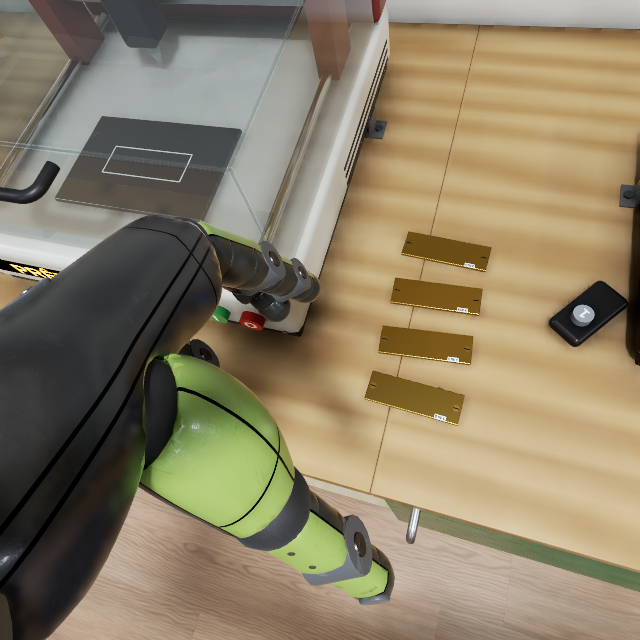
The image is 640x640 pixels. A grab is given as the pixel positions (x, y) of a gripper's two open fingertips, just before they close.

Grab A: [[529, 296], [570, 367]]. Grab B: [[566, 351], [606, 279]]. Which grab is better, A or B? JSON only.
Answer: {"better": "B", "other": "slips"}

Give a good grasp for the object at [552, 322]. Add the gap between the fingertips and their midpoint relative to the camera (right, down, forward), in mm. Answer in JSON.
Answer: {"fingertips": [[563, 293], [612, 336]], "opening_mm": 58, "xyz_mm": [255, -5, 469]}

